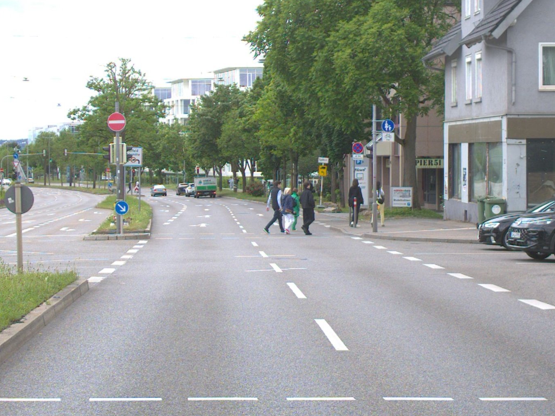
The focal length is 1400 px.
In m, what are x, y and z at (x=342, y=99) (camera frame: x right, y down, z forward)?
(2.78, -4.64, 60.29)

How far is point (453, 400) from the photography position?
406 inches

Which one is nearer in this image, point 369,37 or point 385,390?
point 385,390

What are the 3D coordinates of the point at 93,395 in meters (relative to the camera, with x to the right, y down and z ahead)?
(-1.34, 1.36, 10.20)

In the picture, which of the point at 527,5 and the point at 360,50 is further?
the point at 360,50

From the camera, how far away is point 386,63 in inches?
2302

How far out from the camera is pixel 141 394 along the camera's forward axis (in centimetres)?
1026

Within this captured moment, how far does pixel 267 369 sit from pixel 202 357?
0.97 meters

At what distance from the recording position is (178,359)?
12.4 metres

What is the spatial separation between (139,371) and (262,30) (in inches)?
2076

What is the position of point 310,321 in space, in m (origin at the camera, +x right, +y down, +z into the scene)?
(0.38, 1.28, 15.99)

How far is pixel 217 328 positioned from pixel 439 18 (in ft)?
152

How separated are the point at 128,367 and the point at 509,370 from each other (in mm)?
3259

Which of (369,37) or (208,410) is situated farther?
(369,37)

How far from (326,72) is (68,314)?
149 ft

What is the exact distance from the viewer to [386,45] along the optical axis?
5797cm

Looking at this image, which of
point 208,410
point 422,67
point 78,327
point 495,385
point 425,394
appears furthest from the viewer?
point 422,67

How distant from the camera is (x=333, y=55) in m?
60.2

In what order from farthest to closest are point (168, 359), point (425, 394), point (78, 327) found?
1. point (78, 327)
2. point (168, 359)
3. point (425, 394)

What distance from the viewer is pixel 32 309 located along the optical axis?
48.6 ft

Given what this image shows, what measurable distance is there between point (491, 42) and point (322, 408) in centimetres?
3703

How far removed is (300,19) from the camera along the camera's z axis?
2403 inches

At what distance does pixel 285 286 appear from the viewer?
70.7ft
